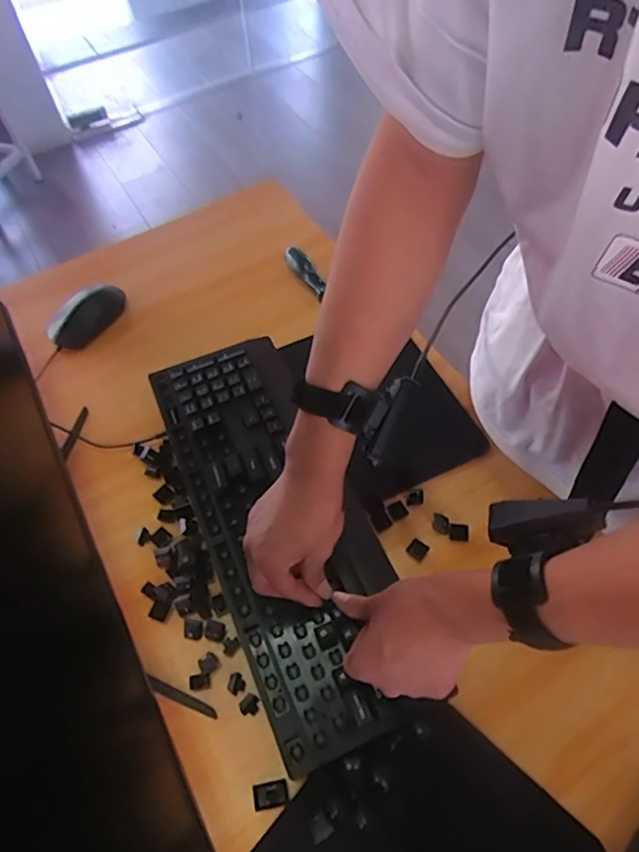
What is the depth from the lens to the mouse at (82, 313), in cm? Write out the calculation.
Opposite edges: (55, 346), (119, 288)
True span across the view ≈ 11.1 cm
Span in the image = √((119 - 55)² + (346 - 288)²) = 86 px
Focal length ≈ 560 px
Distance from the camera = focal length × true span / span in the image = 560 × 11.1 / 86 = 72.3 cm
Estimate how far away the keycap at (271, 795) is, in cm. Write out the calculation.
Opposite edges: (253, 798), (288, 791)
True span across the view ≈ 2.9 cm
Span in the image = √((288 - 253)² + (798 - 791)²) = 36 px
Distance from the camera = focal length × true span / span in the image = 560 × 2.9 / 36 = 45.1 cm
